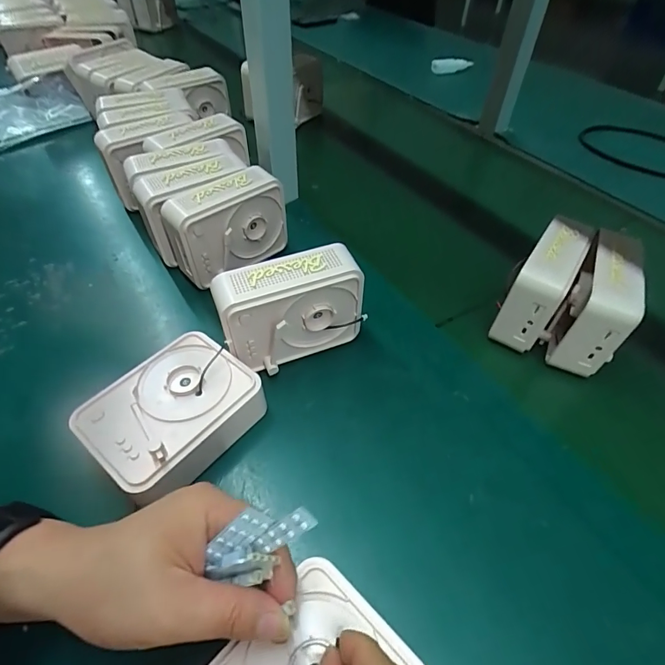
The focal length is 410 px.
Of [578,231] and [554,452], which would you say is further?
[578,231]

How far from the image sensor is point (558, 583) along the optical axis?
0.284 metres

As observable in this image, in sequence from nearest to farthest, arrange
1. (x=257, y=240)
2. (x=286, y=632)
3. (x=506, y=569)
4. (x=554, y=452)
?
1. (x=286, y=632)
2. (x=506, y=569)
3. (x=554, y=452)
4. (x=257, y=240)

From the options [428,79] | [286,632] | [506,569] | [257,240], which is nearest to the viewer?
[286,632]

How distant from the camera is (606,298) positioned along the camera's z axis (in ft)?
1.139

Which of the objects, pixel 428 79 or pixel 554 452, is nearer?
pixel 554 452

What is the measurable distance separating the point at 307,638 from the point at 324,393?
19.2cm

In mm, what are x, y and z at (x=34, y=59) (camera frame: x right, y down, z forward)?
(-526, -482, 727)

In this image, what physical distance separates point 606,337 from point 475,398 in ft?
0.408

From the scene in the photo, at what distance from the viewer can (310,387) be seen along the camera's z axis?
15.28 inches

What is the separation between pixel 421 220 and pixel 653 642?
603mm

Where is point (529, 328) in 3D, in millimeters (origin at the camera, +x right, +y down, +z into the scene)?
(190, -3, 398)

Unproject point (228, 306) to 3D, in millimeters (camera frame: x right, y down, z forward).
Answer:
(-81, -21, 322)

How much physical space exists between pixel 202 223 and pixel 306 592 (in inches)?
12.79

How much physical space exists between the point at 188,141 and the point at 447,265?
19.33 inches

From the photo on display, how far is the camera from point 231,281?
0.334 metres

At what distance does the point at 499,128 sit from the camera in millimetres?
728

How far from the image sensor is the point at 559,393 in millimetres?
394

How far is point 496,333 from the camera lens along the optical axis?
421 millimetres

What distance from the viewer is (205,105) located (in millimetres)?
656

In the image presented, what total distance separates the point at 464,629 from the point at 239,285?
29.3cm

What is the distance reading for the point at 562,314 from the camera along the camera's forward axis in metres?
0.404

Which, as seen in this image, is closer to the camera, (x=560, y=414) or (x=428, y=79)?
(x=560, y=414)
